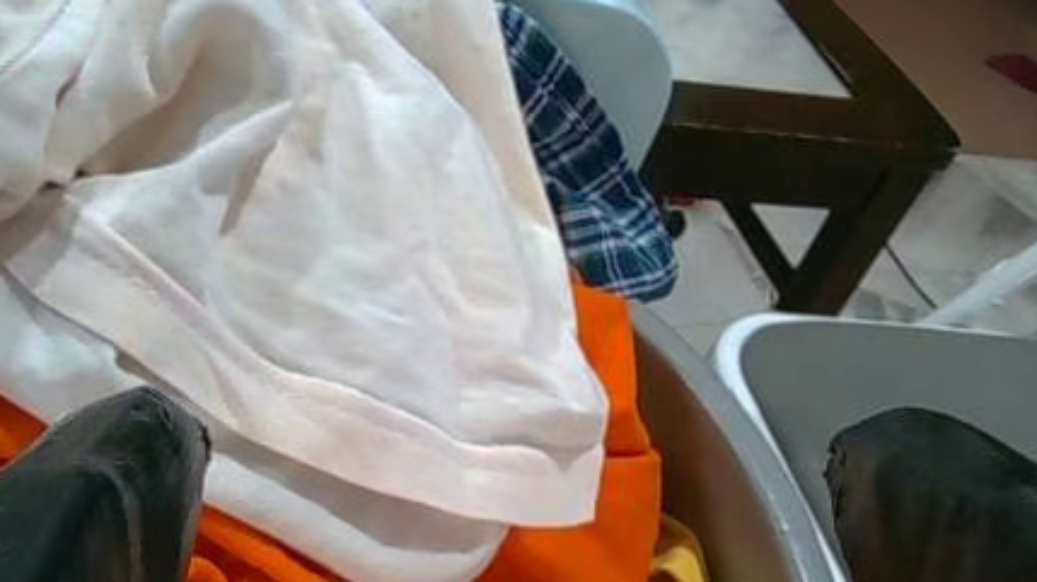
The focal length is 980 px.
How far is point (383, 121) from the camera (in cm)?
18.2
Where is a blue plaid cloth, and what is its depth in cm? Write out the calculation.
Pixel: (610, 216)
Endpoints: (509, 5), (642, 297)
Apparent span = sqrt((642 - 509)^2 + (297 - 5)^2) = 321 px
Real span ≈ 10.5 cm
Distance = focal length * real span / apparent span = 980 * 10.5 / 321 = 32.1 cm
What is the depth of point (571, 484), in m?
0.200
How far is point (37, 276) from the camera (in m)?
0.145
